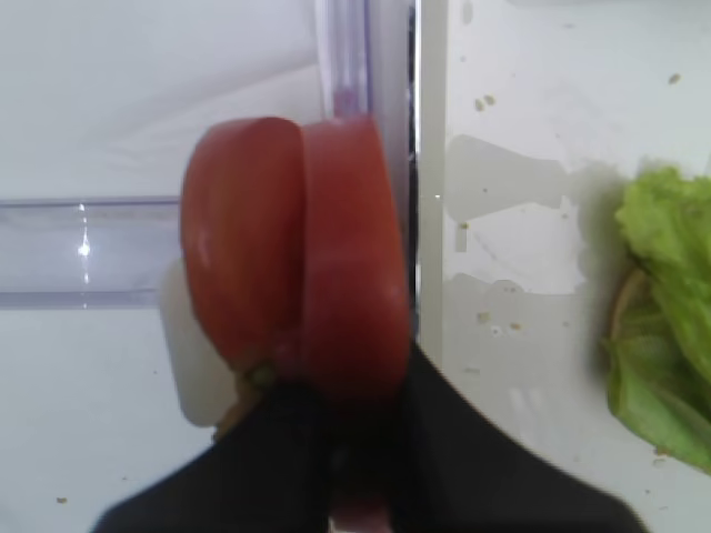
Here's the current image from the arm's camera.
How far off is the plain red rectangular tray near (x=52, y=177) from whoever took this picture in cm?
I can't tell, because I don't see any plain red rectangular tray.
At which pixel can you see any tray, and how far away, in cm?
(x=439, y=222), 15.5 cm
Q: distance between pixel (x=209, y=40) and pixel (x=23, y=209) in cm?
Roughly 7.7 cm in a straight line.
